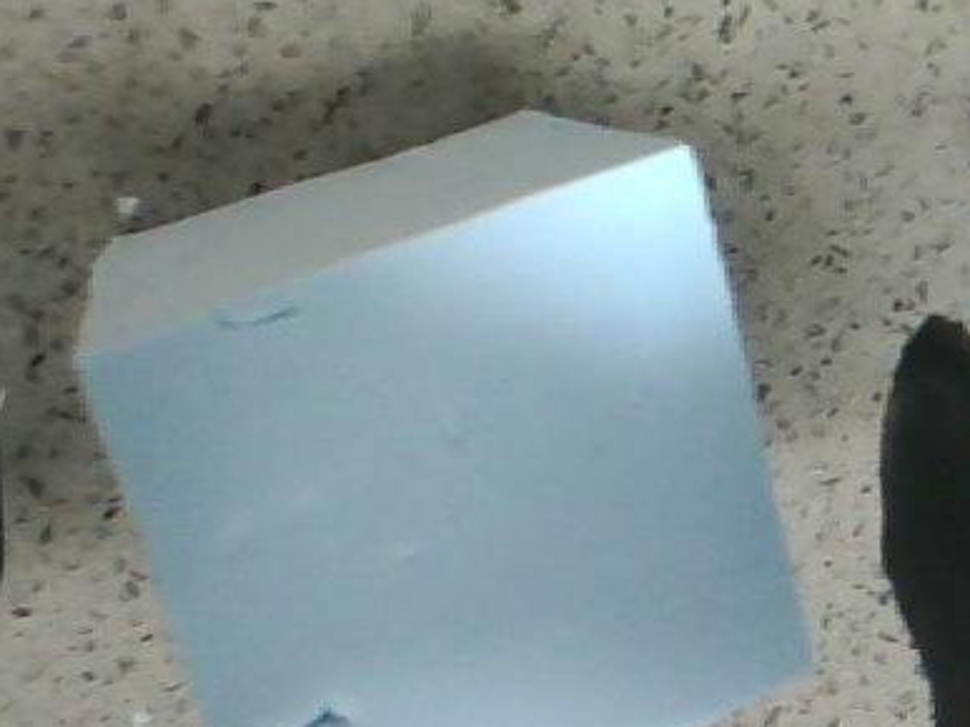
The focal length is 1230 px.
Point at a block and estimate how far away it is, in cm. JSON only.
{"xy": [419, 397], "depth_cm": 11.6}
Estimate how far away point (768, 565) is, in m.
0.126
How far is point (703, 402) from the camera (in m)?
0.123
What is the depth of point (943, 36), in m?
0.190
